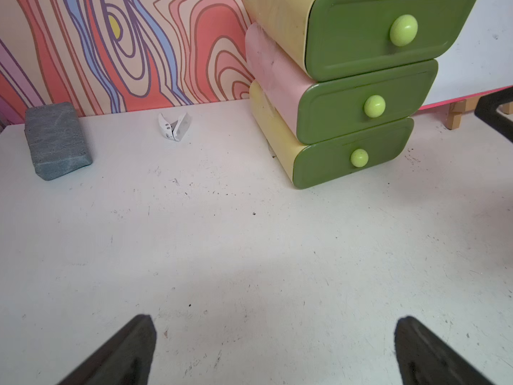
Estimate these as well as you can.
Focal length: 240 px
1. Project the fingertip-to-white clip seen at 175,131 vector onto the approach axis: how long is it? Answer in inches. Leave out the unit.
13.7
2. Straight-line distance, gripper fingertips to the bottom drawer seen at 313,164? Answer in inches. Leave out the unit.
9.6
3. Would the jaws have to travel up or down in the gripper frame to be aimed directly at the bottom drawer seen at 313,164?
down
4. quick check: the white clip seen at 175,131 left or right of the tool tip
left
